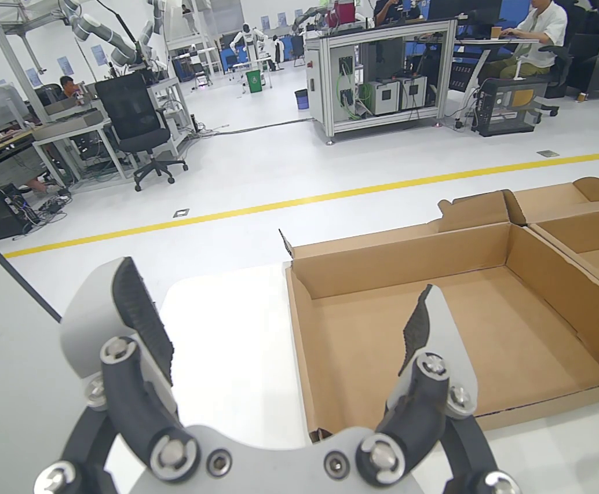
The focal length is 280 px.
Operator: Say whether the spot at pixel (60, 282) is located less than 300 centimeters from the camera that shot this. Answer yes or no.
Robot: Yes.
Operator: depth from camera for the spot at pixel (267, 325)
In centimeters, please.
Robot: ~38.5 centimeters.
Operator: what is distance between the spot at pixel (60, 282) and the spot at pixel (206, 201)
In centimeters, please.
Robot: ~123.9 centimeters.
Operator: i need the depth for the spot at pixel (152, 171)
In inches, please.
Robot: ~127.0 inches.
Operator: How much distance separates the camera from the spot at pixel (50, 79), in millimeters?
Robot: ~3749 millimeters.
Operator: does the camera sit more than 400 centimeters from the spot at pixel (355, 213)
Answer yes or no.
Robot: No.
